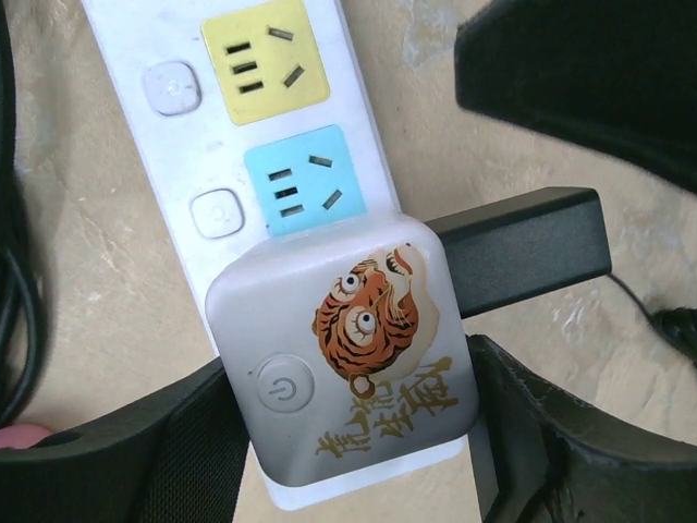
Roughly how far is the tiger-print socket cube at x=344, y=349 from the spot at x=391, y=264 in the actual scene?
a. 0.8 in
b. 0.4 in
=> a. 0.8 in
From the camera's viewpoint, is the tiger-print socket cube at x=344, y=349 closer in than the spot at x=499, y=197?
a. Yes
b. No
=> a. Yes
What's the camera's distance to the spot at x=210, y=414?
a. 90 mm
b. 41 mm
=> a. 90 mm
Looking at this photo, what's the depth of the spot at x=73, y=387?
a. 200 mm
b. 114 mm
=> a. 200 mm
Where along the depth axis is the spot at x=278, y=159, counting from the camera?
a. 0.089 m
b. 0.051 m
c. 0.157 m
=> c. 0.157 m
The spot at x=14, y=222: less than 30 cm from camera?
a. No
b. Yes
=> b. Yes
